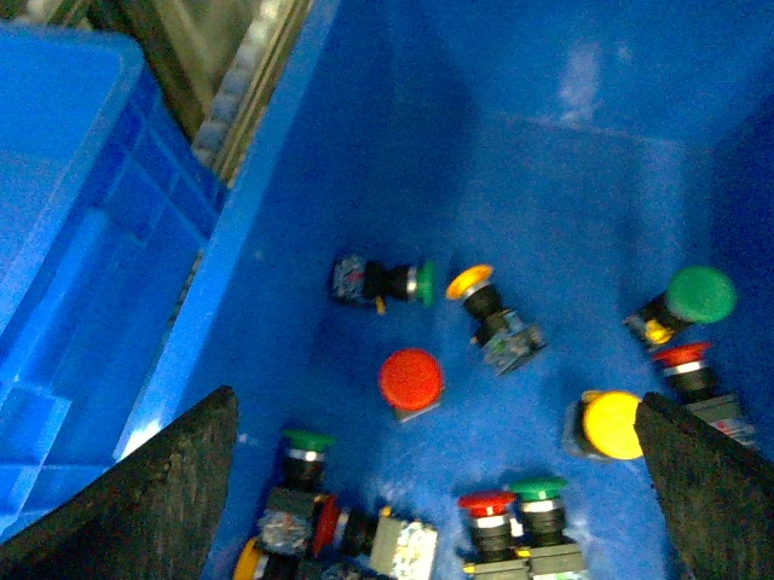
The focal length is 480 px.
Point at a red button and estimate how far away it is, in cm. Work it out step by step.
Pixel: (411, 378)
Endpoints: (397, 352), (426, 411)
Size in the image = √((426 - 397)² + (411 - 352)²) = 66 px
Actual size ≈ 4.0 cm
Depth = focal length × actual size / size in the image = 480 × 4.0 / 66 = 29.1 cm
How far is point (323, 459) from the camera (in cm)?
33.3
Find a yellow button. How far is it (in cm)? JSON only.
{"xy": [611, 423], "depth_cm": 28.6}
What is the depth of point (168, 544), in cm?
7.5
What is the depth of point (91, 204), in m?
0.269
